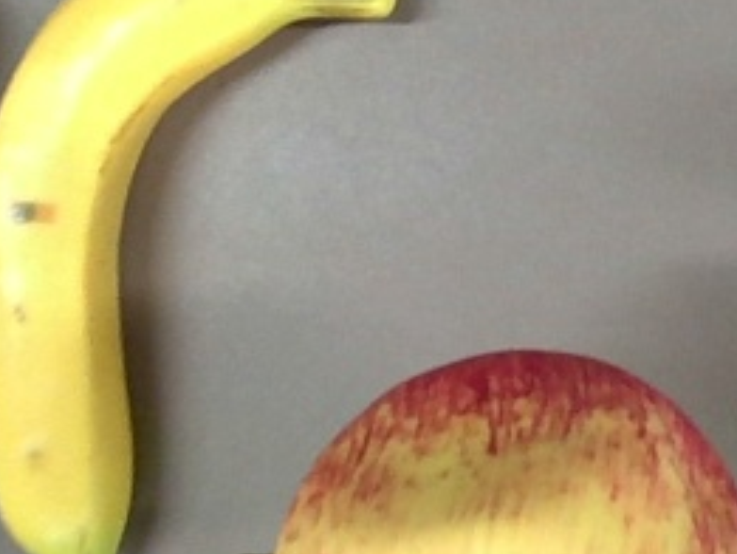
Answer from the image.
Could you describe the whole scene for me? A yellow banana with a few dark marks curves along the left side of a plain grey surface. At the lower right is the top part of a red and yellow apple, cut off by the edge of the picture.
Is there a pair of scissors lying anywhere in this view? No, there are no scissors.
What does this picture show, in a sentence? It shows a banana and a red-and-yellow apple on a grey surface, both partly out of frame.
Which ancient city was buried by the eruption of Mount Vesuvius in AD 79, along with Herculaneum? Pompeii
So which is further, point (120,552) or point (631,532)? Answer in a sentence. Of point (120,552) and point (631,532), the one with the larger depth is point (120,552).
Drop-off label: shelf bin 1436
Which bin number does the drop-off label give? Bin 1436
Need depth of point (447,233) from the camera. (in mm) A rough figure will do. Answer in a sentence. The depth at point (447,233) is 314 millimetres.
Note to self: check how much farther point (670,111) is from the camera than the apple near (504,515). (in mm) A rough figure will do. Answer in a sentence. The extra depth of point (670,111) over the apple near (504,515) is 167 millimetres.
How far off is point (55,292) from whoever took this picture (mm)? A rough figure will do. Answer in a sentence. Relative to the camera, point (55,292) sits at a depth of 304 millimetres.
